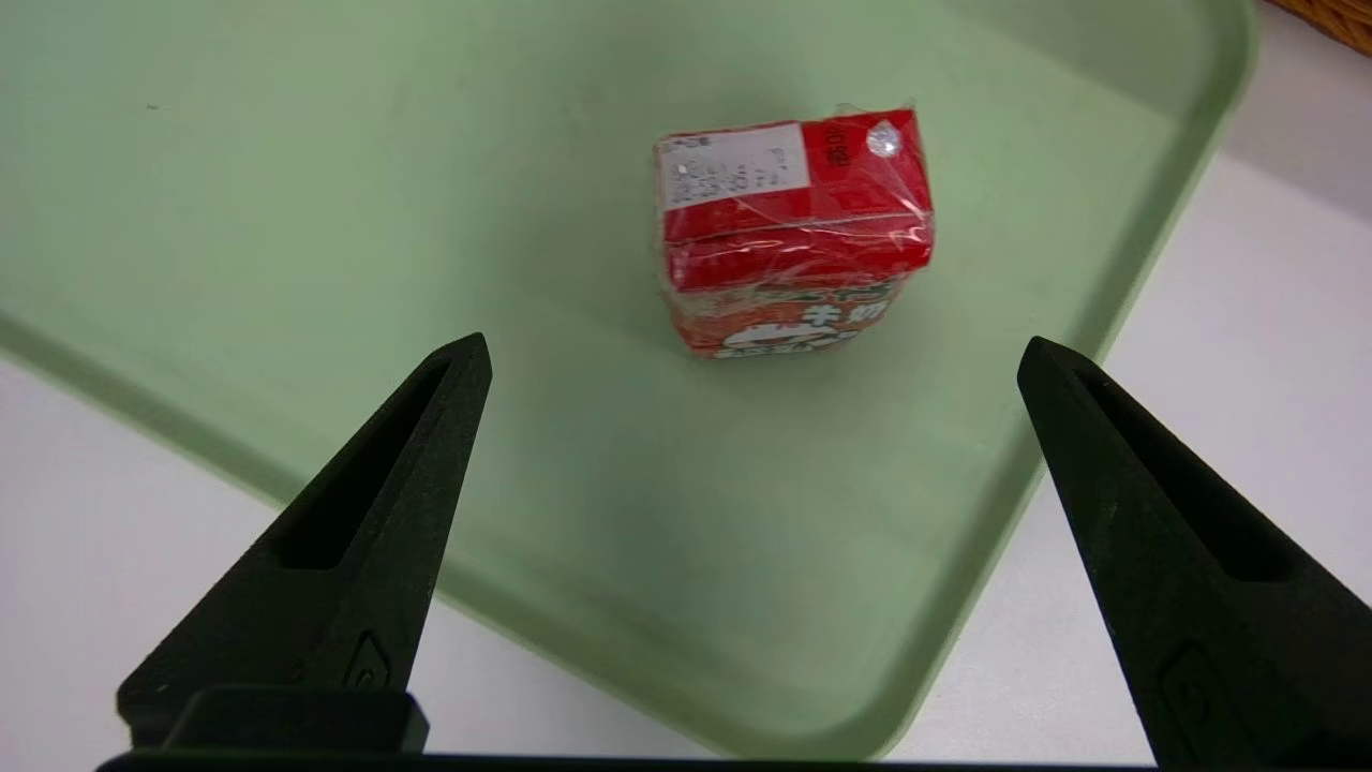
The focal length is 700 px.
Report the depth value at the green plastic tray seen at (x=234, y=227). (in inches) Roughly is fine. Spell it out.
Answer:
eight inches
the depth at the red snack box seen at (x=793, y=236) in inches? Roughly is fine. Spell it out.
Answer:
five inches
